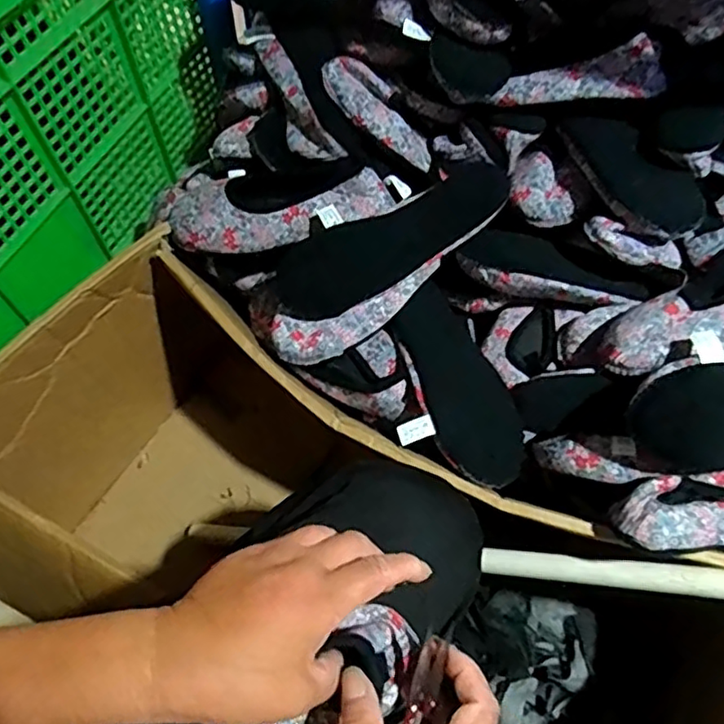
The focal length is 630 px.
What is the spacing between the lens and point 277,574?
1.100 ft

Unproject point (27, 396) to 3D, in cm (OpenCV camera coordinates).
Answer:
(-35.6, 3.7, 67.0)

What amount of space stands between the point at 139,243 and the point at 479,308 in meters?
0.381

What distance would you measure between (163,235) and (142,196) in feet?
0.708

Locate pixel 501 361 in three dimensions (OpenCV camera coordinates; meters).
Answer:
(0.149, 0.000, 0.671)

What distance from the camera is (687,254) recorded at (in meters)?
0.653

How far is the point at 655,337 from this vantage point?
1.952 feet

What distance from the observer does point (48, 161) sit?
0.694 m

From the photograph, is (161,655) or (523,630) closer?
(161,655)

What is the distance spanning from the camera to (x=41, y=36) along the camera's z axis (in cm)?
62.7

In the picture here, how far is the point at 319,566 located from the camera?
340mm

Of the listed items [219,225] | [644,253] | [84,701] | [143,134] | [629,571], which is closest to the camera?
[84,701]

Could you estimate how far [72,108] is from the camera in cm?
70.5

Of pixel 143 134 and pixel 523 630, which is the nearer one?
pixel 523 630

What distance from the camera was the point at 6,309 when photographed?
71.2cm

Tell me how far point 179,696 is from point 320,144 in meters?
0.578

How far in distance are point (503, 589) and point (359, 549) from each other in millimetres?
417

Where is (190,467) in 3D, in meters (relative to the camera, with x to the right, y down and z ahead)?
(-0.239, 0.147, 0.878)

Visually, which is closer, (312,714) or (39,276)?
(312,714)

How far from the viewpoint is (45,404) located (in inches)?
27.49

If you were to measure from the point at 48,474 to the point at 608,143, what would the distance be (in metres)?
0.748

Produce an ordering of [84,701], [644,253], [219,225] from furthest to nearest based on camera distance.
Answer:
[219,225], [644,253], [84,701]

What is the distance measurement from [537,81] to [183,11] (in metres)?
0.470
